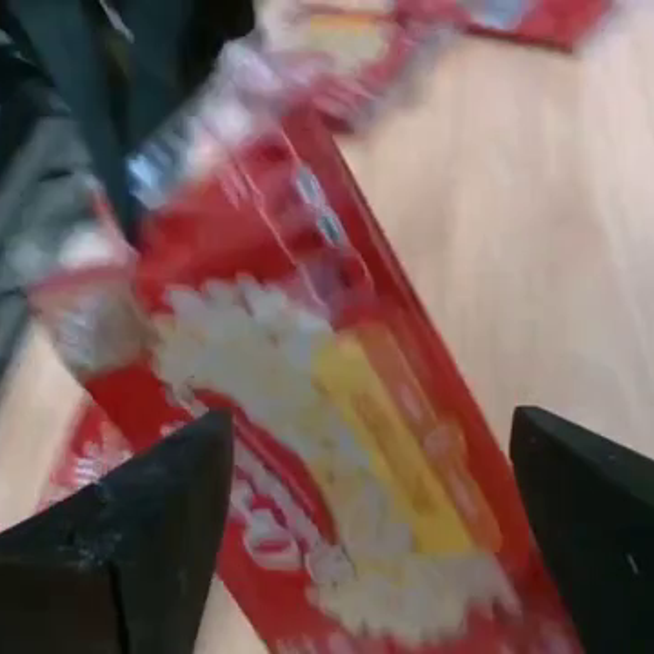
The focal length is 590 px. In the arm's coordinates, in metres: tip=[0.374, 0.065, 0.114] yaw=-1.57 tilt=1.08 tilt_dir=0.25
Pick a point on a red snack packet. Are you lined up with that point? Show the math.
Red snack packet: pixel (380, 562)
Where the gripper would land if it went straight down: (423, 497)
Error right in the image ≈ -0.015 m
Error up in the image ≈ -0.008 m
Image right, in the arm's axes = (cos(yaw), sin(yaw)) = (cos(-1.57), sin(-1.57)) = (0.001, -1.000)
Image up, in the arm's axes = (-sin(yaw), cos(yaw)) = (1.000, 0.001)
Move = error right × image right + error up × image up = -0.015 × (0.001, -1.000) + (-0.008) × (1.000, 0.001) = (-0.008, 0.015) m
Goal = tip + move = (0.374, 0.065) + (-0.008, 0.015) = (0.366, 0.080) m
Length of the move = √((-0.008)² + 0.015²) = 0.017 m
Lined up (within 0.02 m)? 0.017 < 0.02, so yes
